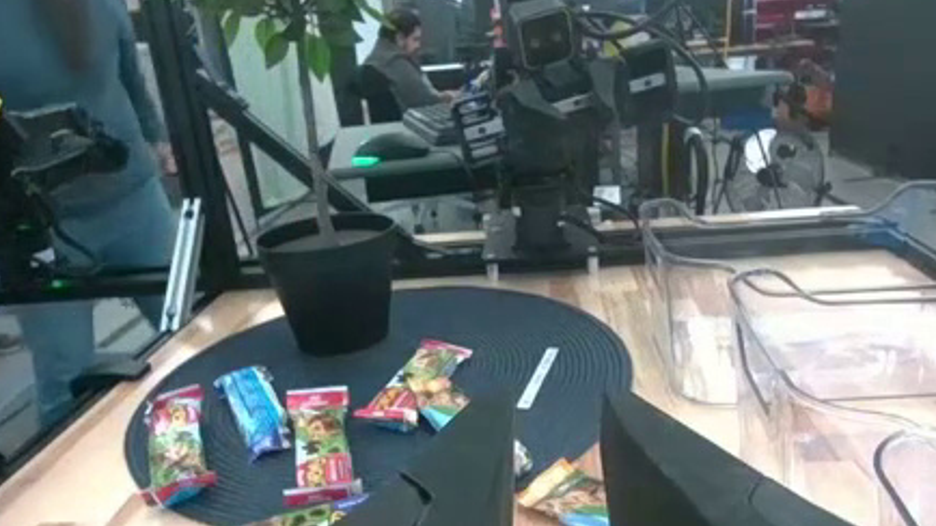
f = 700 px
Query: How far away along the pointing direction is the chewy bar at column 180, row 475 from the gripper fingertips?
A. 25 cm
B. 43 cm
Result: A
Query: Hand frame: the chewy bar at column 180, row 475's up/down offset from the tool axis?
A. 19 cm up
B. 19 cm down
Result: B
Query: sideways offset the chewy bar at column 180, row 475 vs gripper
A. 20 cm to the right
B. 20 cm to the left
Result: B
